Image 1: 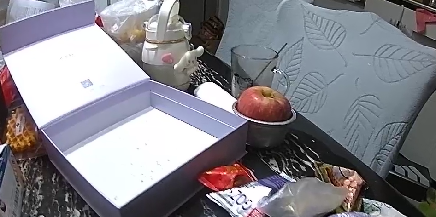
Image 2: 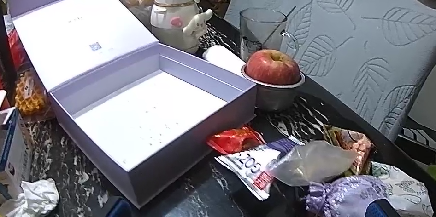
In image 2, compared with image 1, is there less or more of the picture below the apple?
More
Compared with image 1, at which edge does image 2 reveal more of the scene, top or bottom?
Bottom
